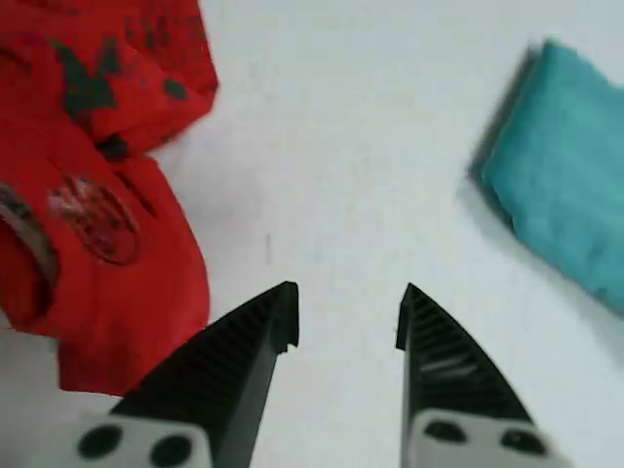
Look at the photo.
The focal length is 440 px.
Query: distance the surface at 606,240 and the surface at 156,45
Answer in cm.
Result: roughly 26.3cm
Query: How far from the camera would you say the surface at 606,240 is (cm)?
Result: roughly 24.8cm
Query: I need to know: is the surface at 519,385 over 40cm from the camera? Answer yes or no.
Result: no
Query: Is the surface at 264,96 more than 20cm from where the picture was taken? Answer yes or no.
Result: yes
